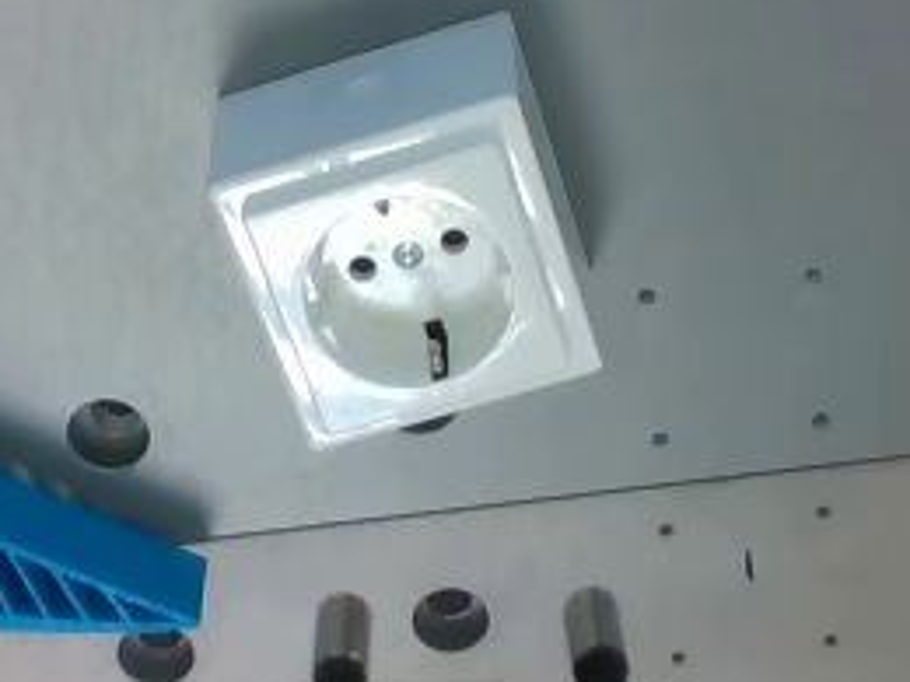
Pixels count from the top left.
Q: What's the actual width across the white socket (millimetres)?
A: About 62 millimetres
Q: Please report the distance between the lens and the white socket. Use millimetres.
A: About 390 millimetres
